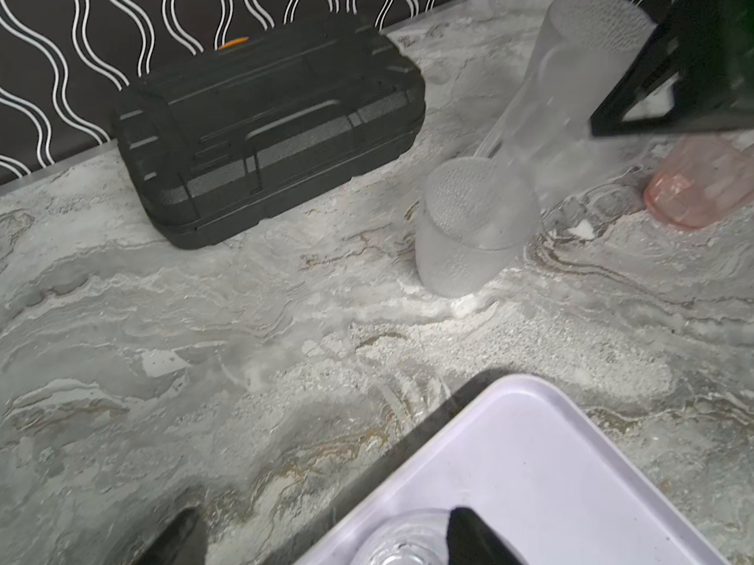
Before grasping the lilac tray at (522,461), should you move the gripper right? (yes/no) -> Yes
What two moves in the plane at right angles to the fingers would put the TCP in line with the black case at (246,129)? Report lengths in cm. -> 6.2 cm left; 6.7 cm up
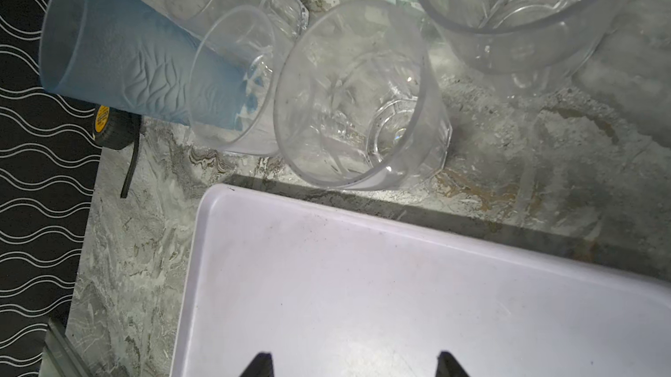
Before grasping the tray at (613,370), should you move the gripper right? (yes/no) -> Yes
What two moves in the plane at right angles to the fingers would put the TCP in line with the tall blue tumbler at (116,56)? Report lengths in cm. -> 16.3 cm left; 8.1 cm up
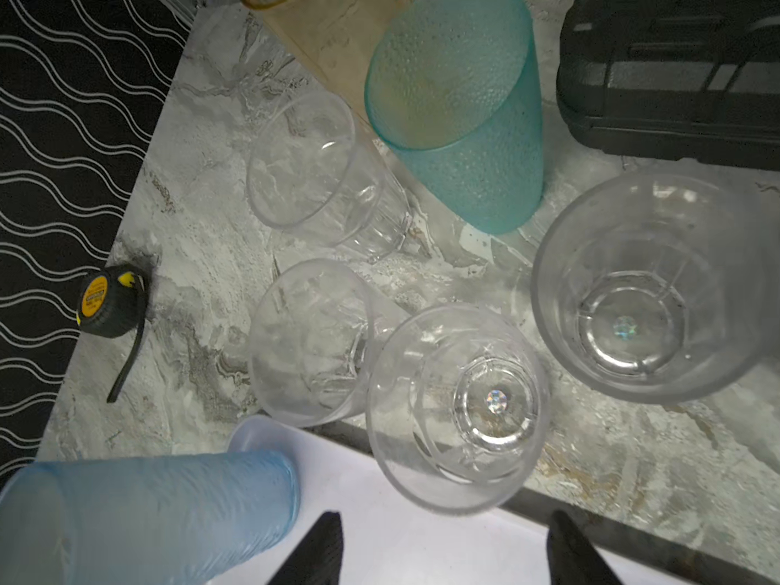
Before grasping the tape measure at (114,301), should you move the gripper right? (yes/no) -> No
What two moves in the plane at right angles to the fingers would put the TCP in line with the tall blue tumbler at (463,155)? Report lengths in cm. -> 0.6 cm right; 7.7 cm up
